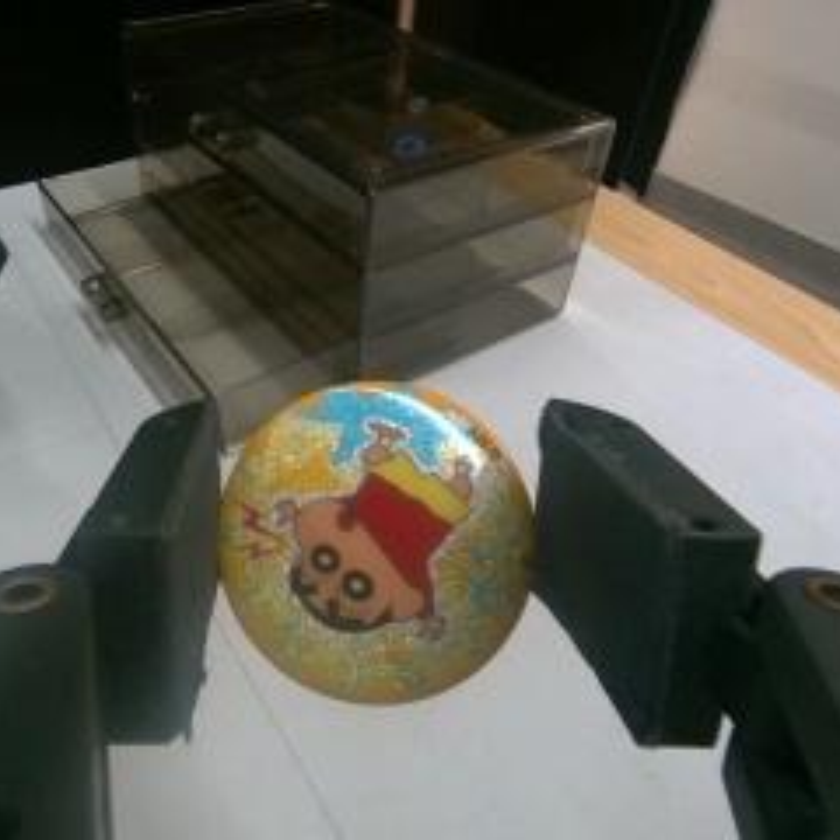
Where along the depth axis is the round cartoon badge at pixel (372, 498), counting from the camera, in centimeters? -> ~8.5 centimeters
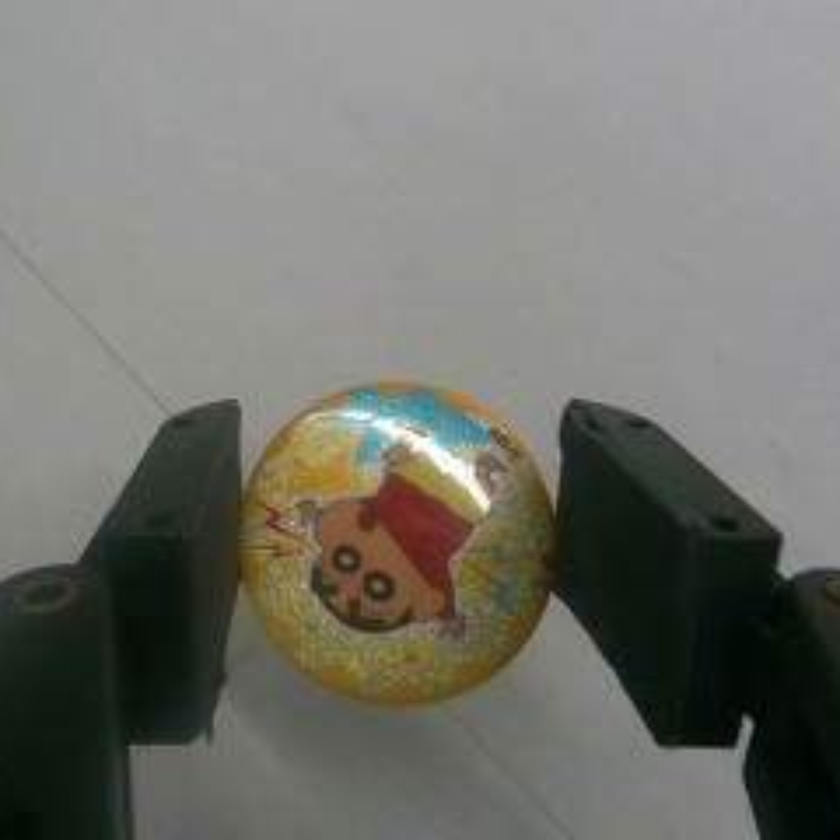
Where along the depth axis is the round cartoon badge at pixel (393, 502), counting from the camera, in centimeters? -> ~8.4 centimeters
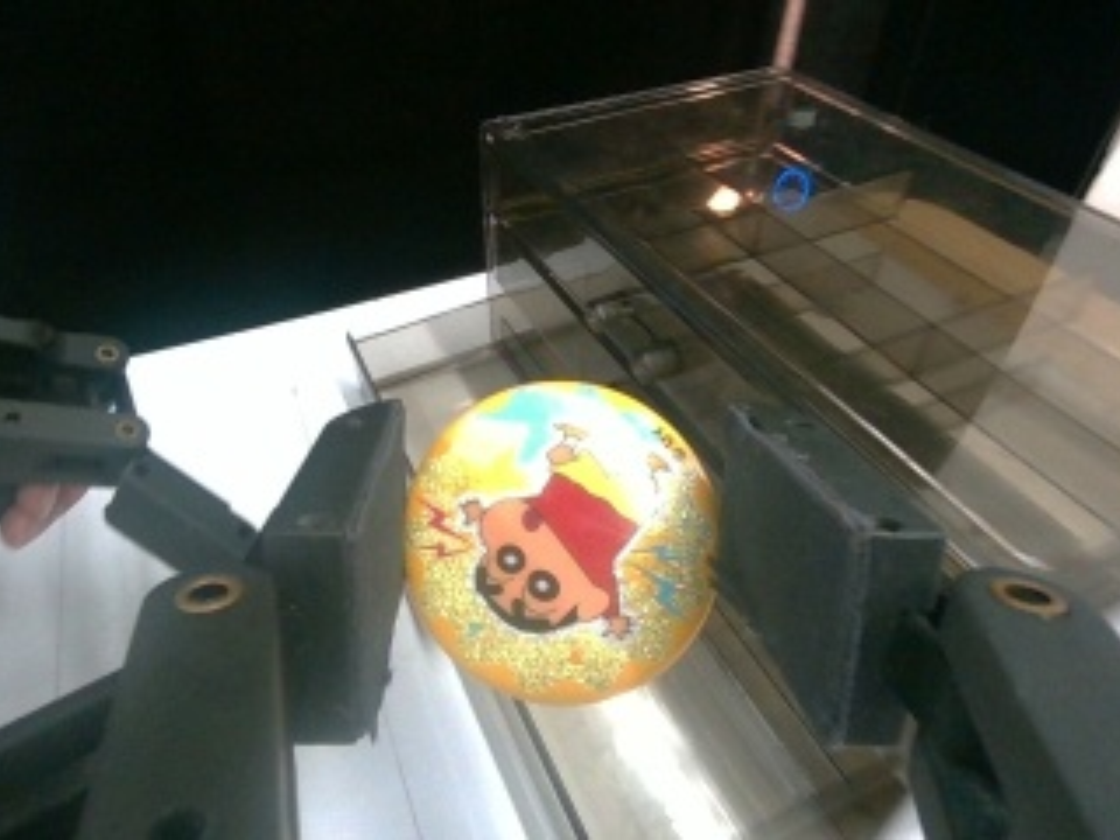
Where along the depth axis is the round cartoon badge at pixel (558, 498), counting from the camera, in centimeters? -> ~8.5 centimeters
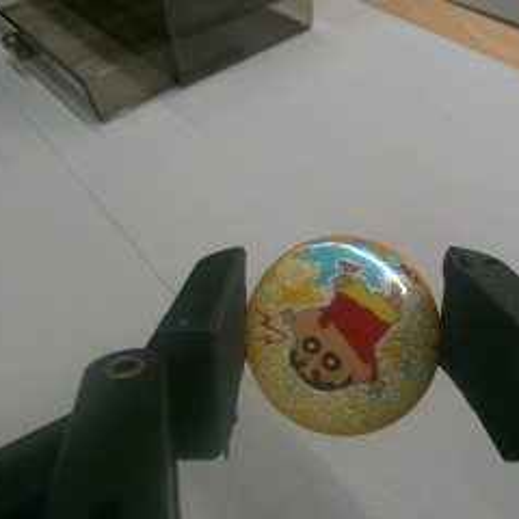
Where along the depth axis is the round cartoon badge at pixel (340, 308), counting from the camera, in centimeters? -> ~8.5 centimeters
